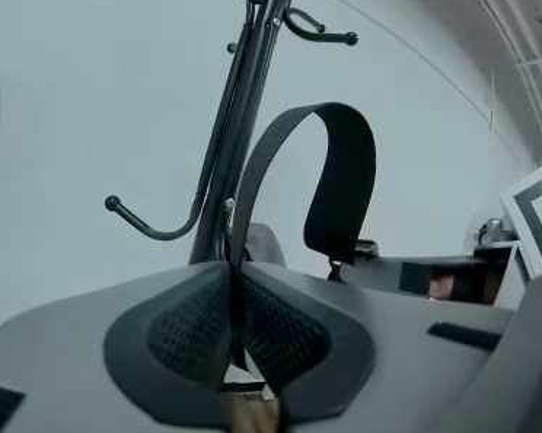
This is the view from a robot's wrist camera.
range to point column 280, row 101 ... 85.2 cm
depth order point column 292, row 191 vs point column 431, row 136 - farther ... Point column 431, row 136
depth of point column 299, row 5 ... 76.4 cm
